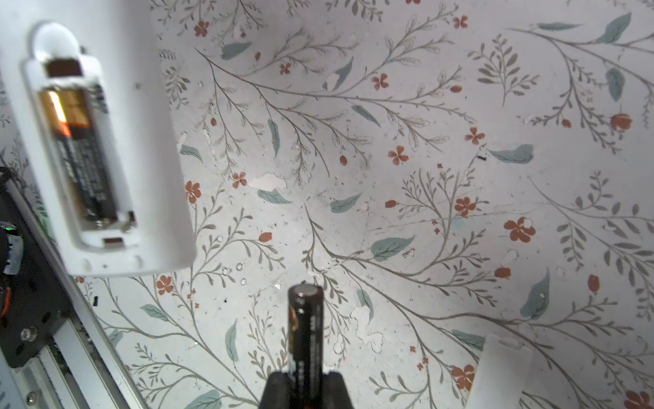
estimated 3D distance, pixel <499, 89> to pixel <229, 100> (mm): 223
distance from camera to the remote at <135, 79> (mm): 98
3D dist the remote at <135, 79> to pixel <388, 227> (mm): 182
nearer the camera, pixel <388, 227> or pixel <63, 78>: pixel <63, 78>
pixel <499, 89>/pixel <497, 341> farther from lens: pixel <499, 89>
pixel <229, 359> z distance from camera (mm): 236
